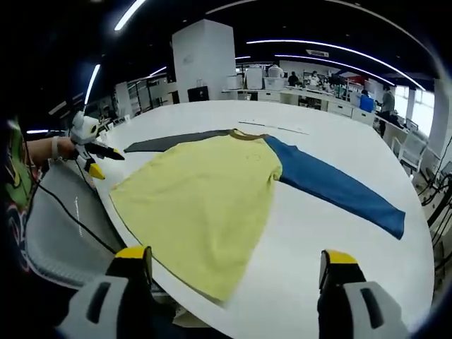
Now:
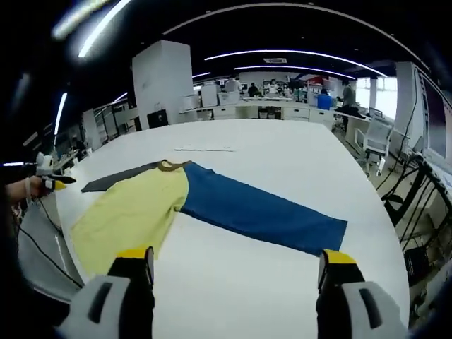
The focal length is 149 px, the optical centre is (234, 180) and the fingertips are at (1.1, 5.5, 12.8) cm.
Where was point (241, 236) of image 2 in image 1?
[341, 210]
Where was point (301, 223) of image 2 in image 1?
[378, 207]
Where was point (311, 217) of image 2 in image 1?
[382, 203]
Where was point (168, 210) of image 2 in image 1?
[269, 177]
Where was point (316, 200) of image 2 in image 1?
[381, 190]
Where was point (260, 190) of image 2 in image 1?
[342, 172]
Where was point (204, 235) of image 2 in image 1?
[309, 206]
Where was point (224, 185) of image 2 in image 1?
[312, 162]
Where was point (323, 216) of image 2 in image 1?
[389, 205]
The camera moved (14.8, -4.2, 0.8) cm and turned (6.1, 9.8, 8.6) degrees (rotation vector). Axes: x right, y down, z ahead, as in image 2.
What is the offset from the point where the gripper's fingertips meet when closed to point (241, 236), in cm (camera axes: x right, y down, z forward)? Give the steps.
Match in image 1: (341, 210)
Lens distortion: too large to triangulate
Depth by eye ≈ 22.5 cm
Right of the camera ≈ 1.1 cm
Down from the camera ≈ 8.8 cm
Offset = (right, down, depth) - fingertips = (1.1, 8.8, 22.5) - (1.1, 5.5, 12.8) = (0.0, 3.3, 9.7) cm
Between the fingers? no
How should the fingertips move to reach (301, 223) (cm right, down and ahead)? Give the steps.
Match in image 1: (378, 207)
Lens distortion: too large to triangulate
Depth by eye ≈ 22.7 cm
Right of the camera ≈ 11.4 cm
Down from the camera ≈ 7.2 cm
Offset = (right, down, depth) - fingertips = (11.4, 7.2, 22.7) - (1.1, 5.5, 12.8) = (10.3, 1.7, 9.9) cm
Between the fingers? no
